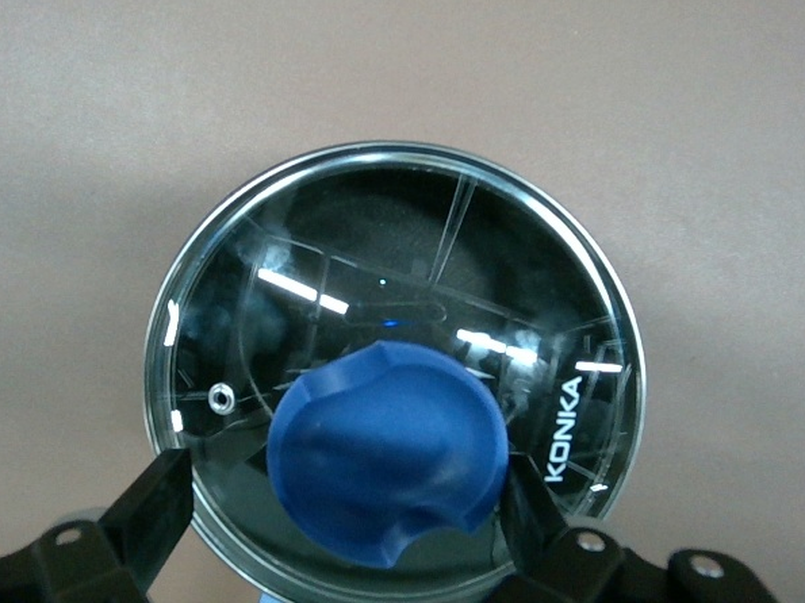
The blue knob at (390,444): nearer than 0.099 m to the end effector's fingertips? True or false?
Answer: true
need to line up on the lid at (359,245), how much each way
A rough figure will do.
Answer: right 0.00 m, up 0.07 m
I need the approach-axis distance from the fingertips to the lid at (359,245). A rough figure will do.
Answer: roughly 0.04 m
